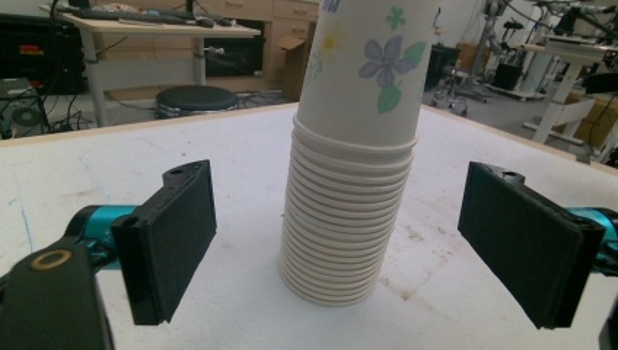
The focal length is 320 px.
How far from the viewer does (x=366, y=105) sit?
14.8 centimetres

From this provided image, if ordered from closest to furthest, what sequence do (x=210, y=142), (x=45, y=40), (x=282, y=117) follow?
1. (x=210, y=142)
2. (x=282, y=117)
3. (x=45, y=40)

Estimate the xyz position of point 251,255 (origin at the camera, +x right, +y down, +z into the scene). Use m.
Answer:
(-0.043, 0.060, 0.235)

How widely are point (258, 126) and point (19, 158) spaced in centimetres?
26.9

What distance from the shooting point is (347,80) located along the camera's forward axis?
0.15 m

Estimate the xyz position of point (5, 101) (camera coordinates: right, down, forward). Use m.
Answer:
(-1.210, -0.292, 1.252)

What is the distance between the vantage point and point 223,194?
0.30 metres

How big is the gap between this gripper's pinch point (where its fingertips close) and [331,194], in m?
0.05

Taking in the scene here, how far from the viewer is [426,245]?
27.1cm

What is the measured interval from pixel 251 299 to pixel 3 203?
0.720 feet

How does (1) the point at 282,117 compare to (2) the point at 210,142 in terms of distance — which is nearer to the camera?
(2) the point at 210,142

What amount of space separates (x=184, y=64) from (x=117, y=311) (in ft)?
6.26

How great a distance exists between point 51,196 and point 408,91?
11.65 inches

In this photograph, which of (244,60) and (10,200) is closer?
(10,200)

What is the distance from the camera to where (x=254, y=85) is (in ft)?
9.48

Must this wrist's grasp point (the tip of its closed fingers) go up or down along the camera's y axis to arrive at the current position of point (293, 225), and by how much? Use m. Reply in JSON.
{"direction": "down", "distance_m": 0.023}

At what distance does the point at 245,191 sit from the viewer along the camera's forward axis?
1.016 feet

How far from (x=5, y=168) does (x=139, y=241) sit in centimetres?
33.9

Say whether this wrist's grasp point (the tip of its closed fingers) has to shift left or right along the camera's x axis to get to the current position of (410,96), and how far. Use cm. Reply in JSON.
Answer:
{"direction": "right", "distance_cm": 3.9}

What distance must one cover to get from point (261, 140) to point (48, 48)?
2.44m

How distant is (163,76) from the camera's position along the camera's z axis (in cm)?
178.1

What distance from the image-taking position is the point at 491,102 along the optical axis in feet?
12.56

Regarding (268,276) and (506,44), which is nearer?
(268,276)

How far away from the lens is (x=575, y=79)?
2145 mm

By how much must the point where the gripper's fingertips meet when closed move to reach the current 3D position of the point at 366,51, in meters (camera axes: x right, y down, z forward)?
(0.016, -0.062, 0.027)

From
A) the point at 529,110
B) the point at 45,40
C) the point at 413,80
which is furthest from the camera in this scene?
the point at 529,110

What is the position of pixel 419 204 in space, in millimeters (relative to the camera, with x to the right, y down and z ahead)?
(114, 31, 328)
